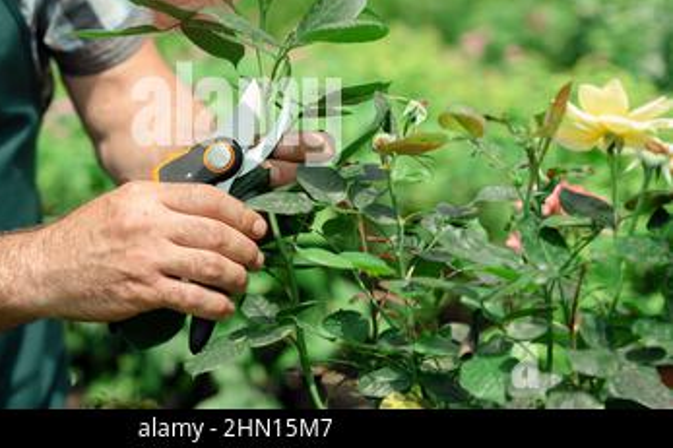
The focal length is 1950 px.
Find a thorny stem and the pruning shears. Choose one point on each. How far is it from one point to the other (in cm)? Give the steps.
Thorny stem: at (297, 326), depth ≈ 129.1 cm
Pruning shears: at (229, 177), depth ≈ 133.4 cm
Difference across the image ≈ 10.8 cm
Depth difference = 133.4 − 129.1 = 4.3 cm
Total distance = √(difference across the image² + depth difference²) = √(10.8² + 4.3²) = 11.6 cm
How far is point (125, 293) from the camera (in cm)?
131.2
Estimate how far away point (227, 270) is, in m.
1.304
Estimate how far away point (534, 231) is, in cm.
122.8
